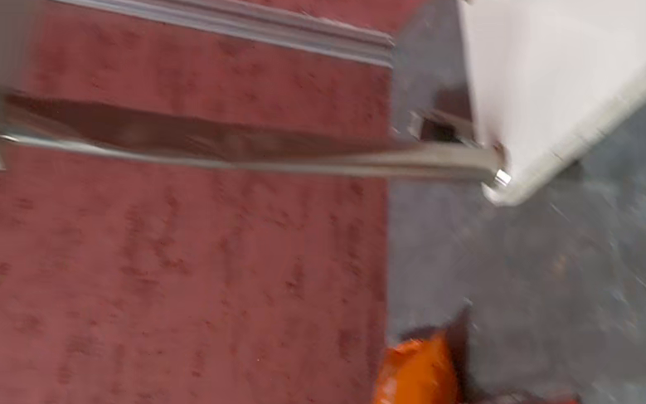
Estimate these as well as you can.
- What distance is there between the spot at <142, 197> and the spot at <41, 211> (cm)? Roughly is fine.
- 10 centimeters
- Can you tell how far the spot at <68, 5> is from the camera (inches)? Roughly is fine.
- 32 inches
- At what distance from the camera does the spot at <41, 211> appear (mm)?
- 771 millimeters
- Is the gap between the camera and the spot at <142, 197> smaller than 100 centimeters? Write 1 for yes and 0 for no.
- 1
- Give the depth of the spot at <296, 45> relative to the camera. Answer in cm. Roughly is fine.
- 87 centimeters
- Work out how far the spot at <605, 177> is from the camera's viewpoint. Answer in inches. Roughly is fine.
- 14 inches
